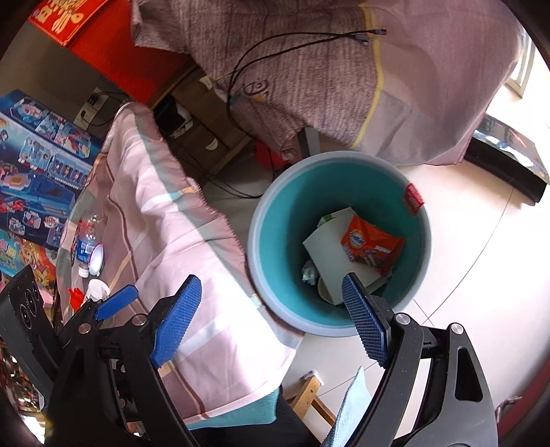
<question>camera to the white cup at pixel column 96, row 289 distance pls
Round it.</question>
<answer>Looks like 29 cm.</answer>
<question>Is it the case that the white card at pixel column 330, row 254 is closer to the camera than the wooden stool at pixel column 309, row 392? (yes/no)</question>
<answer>yes</answer>
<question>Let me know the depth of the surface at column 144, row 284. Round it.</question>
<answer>The surface at column 144, row 284 sits about 24 cm away.</answer>
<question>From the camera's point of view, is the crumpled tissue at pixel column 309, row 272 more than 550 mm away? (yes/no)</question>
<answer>no</answer>
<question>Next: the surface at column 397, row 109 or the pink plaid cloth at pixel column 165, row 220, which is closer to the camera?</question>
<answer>The nearer one is the pink plaid cloth at pixel column 165, row 220.</answer>
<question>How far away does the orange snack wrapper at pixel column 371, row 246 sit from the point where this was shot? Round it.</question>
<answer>Somewhere near 30 cm.</answer>
